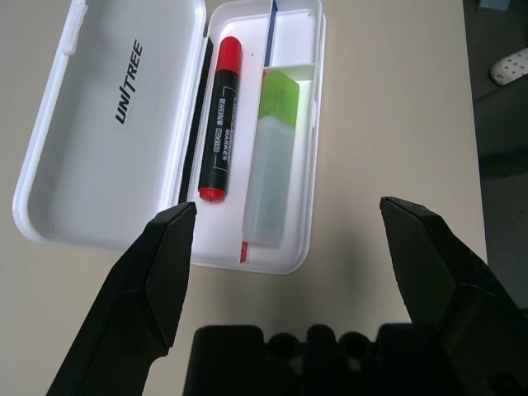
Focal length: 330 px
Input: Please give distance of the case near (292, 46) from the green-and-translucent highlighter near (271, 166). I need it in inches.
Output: It's about 3.9 inches.
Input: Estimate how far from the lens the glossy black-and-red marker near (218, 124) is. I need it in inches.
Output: I'd say 8.6 inches.
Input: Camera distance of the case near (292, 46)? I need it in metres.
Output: Maybe 0.237 metres.
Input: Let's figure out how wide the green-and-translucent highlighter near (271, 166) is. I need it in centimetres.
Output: Somewhere near 2.6 centimetres.
